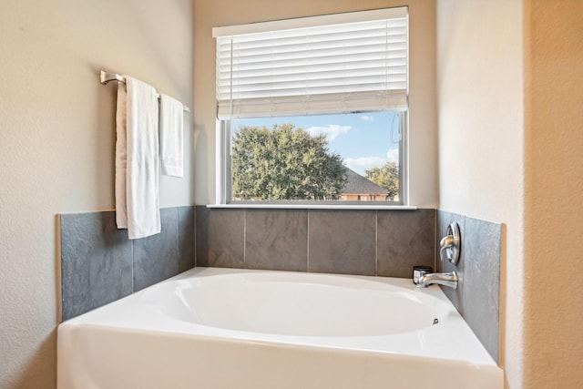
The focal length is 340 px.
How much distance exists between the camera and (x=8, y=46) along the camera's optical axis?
3.53 ft

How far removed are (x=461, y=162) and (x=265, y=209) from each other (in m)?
1.16

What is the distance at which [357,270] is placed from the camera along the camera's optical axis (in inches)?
78.4

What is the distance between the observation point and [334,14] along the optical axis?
2.02 m

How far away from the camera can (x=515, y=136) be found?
2.83 feet

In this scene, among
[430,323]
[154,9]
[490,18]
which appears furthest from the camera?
[154,9]

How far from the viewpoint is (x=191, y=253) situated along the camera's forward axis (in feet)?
7.23

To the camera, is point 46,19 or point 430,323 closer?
point 46,19

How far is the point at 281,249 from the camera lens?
6.87 feet

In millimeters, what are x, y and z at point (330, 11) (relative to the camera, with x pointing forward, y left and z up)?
(2033, -234, 1107)

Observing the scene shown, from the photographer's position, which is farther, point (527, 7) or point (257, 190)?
point (257, 190)

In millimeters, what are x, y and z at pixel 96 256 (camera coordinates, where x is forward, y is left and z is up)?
(1410, 819, -260)

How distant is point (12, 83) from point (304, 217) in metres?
1.47

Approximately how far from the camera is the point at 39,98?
118 centimetres

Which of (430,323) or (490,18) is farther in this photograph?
(430,323)

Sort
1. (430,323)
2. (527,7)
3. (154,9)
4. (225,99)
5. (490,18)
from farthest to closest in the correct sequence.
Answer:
(225,99)
(154,9)
(430,323)
(490,18)
(527,7)

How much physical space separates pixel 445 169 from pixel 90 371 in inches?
68.9

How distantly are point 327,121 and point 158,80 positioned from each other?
1029 millimetres

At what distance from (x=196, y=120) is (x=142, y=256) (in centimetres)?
98

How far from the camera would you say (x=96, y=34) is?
1.42 metres

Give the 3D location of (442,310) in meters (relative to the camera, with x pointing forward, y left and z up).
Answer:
(1.43, -0.64, -0.49)

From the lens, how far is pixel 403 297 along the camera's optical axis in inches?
66.2

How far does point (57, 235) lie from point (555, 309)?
1552 mm
